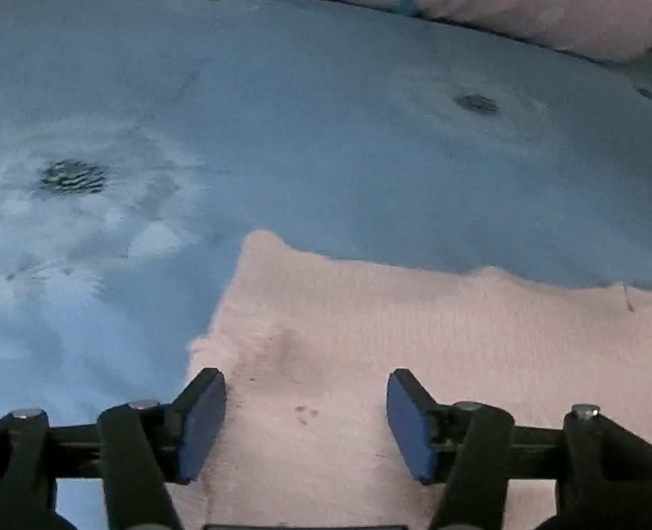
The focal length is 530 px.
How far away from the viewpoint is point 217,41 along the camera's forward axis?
18.43 inches

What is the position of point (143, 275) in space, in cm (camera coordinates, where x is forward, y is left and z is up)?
(23.9, 8.6, -0.5)

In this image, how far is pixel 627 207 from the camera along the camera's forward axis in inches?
14.35

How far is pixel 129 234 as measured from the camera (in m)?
0.258

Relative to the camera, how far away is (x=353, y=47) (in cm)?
50.4

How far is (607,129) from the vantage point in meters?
0.476

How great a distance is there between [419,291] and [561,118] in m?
0.334

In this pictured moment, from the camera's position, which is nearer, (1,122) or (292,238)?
(292,238)

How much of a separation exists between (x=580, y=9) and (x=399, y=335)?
1.885ft

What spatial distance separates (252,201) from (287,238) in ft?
0.120

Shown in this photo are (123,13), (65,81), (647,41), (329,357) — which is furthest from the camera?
(647,41)

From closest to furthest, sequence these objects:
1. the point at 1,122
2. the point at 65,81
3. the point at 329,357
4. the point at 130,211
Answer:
the point at 329,357 → the point at 130,211 → the point at 1,122 → the point at 65,81

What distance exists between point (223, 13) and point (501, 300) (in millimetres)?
461

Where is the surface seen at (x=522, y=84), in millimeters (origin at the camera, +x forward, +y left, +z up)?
(519, -214, 193)

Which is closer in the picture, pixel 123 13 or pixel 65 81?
pixel 65 81

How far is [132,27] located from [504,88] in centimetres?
38.9

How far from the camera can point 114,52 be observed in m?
0.424

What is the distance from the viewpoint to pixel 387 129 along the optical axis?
382mm

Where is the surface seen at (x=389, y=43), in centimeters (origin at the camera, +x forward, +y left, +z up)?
(53.3, -7.0, 23.9)

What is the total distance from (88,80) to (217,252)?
0.771 ft

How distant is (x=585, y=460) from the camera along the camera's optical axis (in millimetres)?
79

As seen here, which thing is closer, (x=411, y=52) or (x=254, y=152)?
(x=254, y=152)

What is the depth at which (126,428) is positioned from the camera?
0.304 ft
